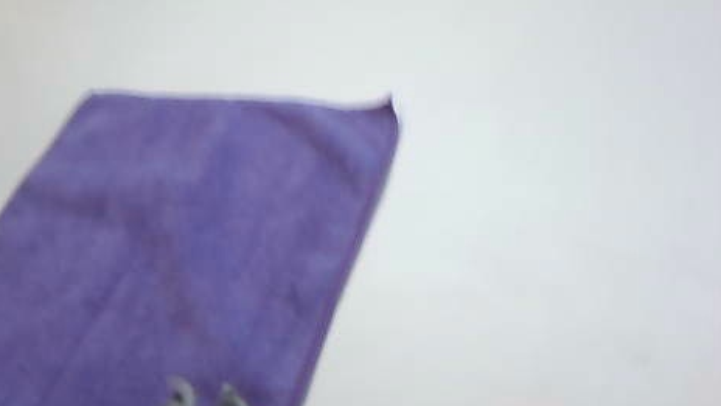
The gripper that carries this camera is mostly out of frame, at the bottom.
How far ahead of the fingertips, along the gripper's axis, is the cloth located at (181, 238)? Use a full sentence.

The approach depth from the fingertips to the cloth located at (181, 238) is about 26.7 centimetres.

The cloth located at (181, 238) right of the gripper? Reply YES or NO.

NO

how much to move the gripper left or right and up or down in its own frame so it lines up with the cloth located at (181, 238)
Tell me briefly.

Shift 5.4 centimetres to the left and 20.5 centimetres down.

